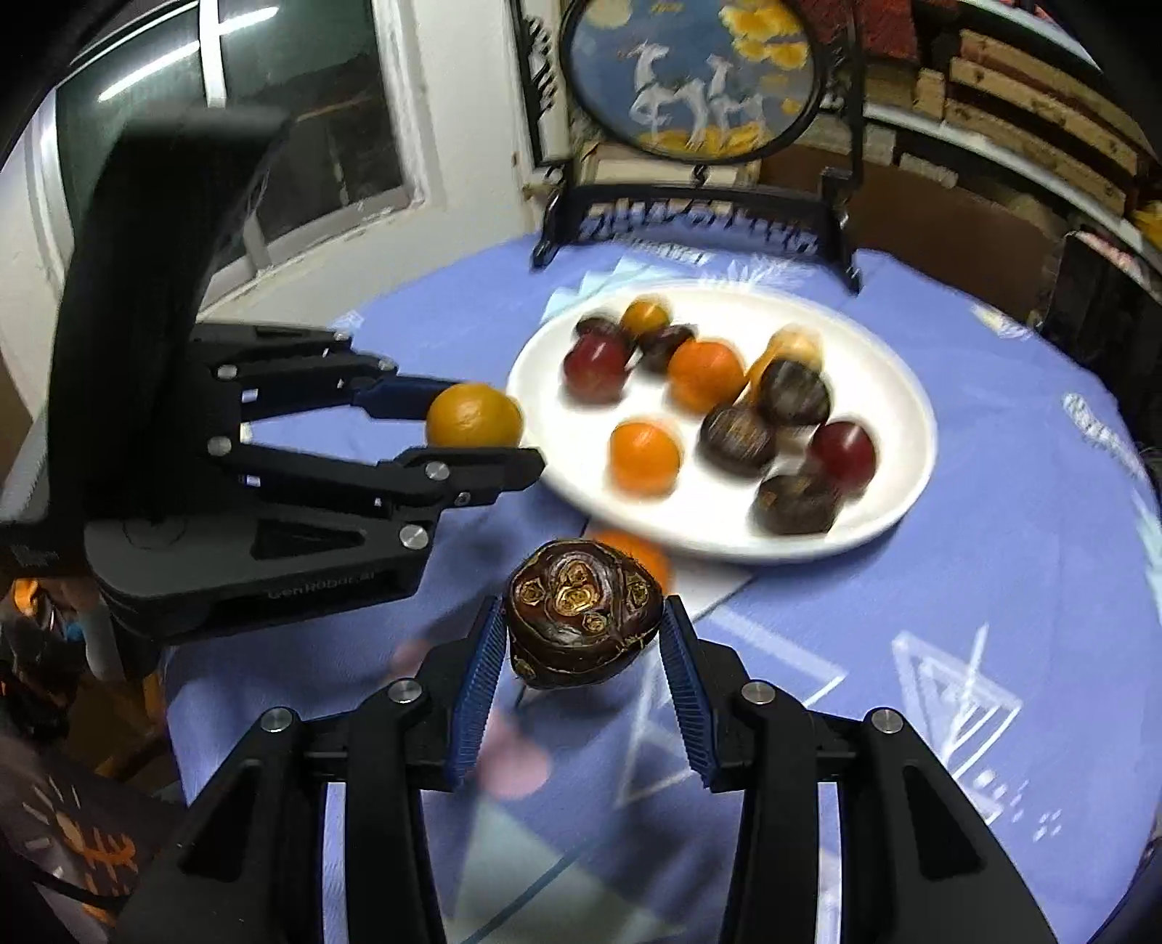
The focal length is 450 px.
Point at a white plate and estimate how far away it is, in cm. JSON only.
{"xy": [704, 515], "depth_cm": 20.8}
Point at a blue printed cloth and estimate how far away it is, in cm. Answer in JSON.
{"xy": [607, 844], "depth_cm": 12.1}
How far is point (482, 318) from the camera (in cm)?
39.4
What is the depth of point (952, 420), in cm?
24.7
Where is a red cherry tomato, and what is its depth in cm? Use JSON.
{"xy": [841, 447], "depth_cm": 18.9}
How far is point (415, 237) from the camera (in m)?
1.15
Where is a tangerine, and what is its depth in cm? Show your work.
Pixel: (643, 450)
Edges: (645, 420), (645, 496)
Apparent span = 496 - 420 = 76 px
Actual span ≈ 3.5 cm
Distance from the camera = focal length · actual span / apparent span = 450 · 3.5 / 76 = 20.7 cm
